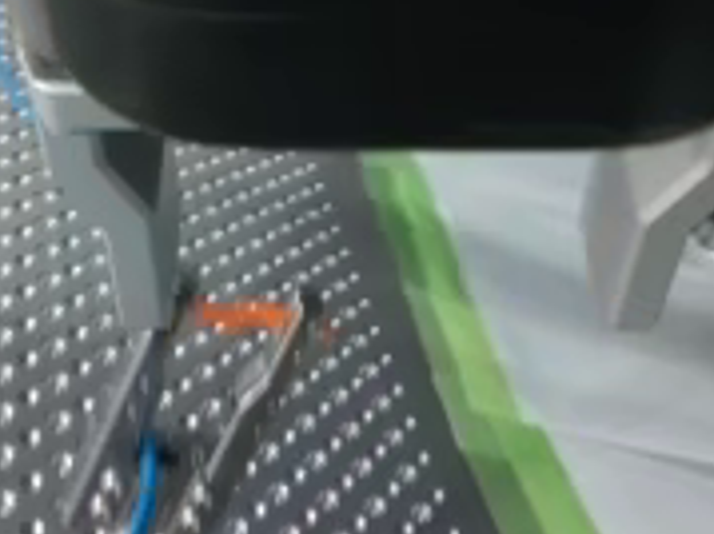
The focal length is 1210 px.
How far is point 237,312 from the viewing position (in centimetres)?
23.0

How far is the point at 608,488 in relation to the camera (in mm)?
530

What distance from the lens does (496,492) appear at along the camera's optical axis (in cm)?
49.3

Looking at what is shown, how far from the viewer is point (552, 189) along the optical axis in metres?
0.793

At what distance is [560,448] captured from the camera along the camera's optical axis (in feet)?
1.768

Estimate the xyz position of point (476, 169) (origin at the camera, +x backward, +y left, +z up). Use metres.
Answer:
(-0.761, -0.075, 0.061)

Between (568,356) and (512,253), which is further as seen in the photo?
(512,253)

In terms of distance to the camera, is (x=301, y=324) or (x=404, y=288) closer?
(x=301, y=324)

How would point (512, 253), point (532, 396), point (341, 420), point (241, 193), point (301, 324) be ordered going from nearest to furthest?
1. point (301, 324)
2. point (341, 420)
3. point (532, 396)
4. point (241, 193)
5. point (512, 253)

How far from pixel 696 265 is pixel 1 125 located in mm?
492

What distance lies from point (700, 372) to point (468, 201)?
16.0 centimetres

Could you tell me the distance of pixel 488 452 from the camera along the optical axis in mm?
512

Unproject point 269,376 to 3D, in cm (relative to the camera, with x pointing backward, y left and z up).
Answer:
(-23.5, 1.7, -2.1)

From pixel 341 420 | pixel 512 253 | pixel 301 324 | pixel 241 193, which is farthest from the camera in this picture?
pixel 512 253

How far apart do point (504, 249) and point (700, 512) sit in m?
0.195

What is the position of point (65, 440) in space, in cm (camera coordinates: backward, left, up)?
(-41.1, 9.9, -5.9)

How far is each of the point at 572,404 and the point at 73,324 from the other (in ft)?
0.801

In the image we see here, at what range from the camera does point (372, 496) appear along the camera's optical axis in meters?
0.458

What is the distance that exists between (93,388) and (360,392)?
0.390 ft

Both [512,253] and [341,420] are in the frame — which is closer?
[341,420]

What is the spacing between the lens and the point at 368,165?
690mm

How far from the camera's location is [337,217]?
625mm

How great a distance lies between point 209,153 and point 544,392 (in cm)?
20.8
